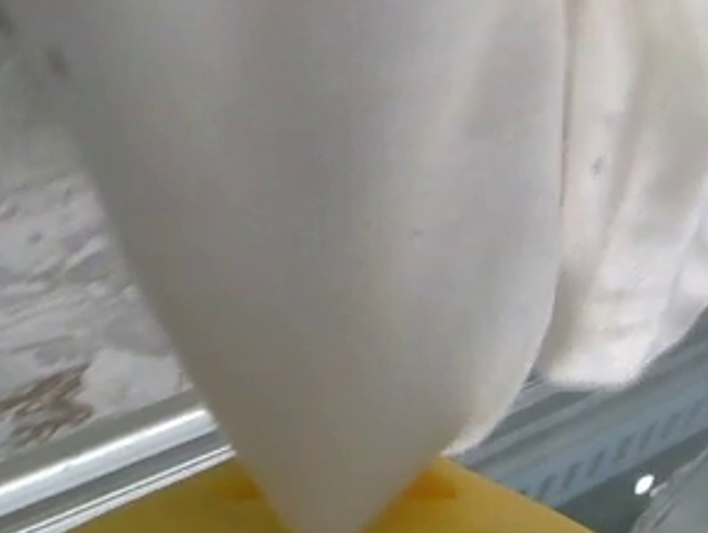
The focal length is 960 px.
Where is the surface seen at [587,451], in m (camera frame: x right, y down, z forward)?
(0.074, 0.058, 0.316)

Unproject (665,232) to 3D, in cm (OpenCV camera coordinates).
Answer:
(4.9, -0.6, 15.2)

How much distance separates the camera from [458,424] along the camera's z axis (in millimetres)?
93

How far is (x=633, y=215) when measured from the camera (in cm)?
15.0

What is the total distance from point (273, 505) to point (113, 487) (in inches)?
4.91

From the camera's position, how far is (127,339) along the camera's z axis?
0.542 feet

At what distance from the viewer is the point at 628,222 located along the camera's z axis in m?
0.151

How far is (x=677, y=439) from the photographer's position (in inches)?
14.04

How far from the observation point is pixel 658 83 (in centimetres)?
14.0

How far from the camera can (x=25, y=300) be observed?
14.6cm

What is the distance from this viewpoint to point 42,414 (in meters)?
0.167

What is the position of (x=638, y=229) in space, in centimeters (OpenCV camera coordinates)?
(4.4, -0.6, 15.2)

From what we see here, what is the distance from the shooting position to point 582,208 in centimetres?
14.9
